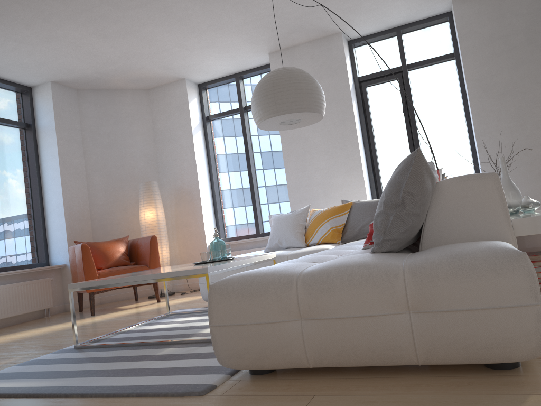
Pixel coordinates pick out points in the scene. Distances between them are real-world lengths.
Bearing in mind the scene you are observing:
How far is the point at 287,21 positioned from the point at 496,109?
2550mm

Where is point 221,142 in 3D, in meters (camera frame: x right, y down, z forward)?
(-0.73, -0.90, 7.00)

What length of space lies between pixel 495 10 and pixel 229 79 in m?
3.52

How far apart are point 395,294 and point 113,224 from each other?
18.1 feet

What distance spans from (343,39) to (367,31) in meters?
0.34

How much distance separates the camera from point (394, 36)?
6073 mm

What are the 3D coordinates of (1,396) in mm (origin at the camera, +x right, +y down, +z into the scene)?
(-1261, 907, 2195)

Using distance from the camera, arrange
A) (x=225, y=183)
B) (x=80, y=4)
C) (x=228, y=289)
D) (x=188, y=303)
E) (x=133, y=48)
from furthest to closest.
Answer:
(x=225, y=183) > (x=133, y=48) > (x=188, y=303) > (x=80, y=4) > (x=228, y=289)

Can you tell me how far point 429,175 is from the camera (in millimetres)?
2022

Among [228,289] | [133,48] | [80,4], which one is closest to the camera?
[228,289]

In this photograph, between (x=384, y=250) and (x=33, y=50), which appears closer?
(x=384, y=250)

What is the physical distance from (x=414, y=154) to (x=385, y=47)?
15.2 ft

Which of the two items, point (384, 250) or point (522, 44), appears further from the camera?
point (522, 44)

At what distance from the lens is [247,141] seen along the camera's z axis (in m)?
6.70

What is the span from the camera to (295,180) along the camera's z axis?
19.9ft

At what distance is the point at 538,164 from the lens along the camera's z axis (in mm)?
5022

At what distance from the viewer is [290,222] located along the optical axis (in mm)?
4844

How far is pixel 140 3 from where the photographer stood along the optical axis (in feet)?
15.0

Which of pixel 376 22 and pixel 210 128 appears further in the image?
pixel 210 128

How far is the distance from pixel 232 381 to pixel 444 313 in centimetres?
90

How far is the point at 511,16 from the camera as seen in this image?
515 centimetres

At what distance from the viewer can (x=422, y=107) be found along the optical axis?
5.93m

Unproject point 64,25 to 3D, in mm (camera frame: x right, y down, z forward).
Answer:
(-2098, -1813, 4777)
